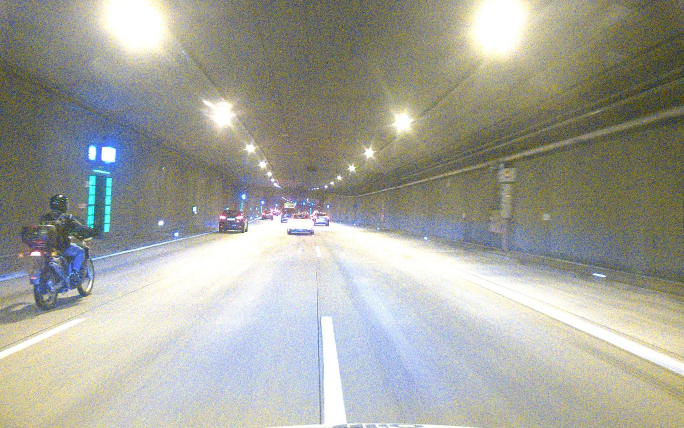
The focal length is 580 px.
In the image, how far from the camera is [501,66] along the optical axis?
45.5 ft

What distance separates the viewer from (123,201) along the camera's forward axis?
84.0ft

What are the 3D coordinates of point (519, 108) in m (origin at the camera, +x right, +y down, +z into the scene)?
(5.63, -3.18, 18.87)

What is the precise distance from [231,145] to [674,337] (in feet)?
97.0

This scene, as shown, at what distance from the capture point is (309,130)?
86.5ft

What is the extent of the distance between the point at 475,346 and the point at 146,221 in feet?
84.4

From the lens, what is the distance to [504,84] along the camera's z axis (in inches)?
615

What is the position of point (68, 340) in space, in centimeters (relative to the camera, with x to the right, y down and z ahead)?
(-331, 147, 683)

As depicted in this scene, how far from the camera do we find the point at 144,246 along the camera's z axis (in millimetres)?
24582

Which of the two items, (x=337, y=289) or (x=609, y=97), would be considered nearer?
(x=337, y=289)

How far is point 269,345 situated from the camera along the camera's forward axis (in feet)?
21.9

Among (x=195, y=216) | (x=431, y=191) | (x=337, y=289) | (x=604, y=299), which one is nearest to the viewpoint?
(x=604, y=299)

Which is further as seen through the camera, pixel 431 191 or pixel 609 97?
pixel 431 191

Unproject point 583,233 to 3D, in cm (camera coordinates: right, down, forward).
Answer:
(675, 62, 1649)

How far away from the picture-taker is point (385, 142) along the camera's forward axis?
29.8 m

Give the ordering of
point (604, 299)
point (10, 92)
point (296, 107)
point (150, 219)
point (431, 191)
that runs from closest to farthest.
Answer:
point (604, 299), point (10, 92), point (296, 107), point (150, 219), point (431, 191)

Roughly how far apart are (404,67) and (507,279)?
552 centimetres

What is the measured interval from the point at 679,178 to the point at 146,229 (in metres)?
24.5

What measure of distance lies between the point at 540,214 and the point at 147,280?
516 inches

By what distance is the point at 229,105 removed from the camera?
20.2 m

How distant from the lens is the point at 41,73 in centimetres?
1596

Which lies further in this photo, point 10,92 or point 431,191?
point 431,191

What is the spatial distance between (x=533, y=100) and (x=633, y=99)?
489 cm
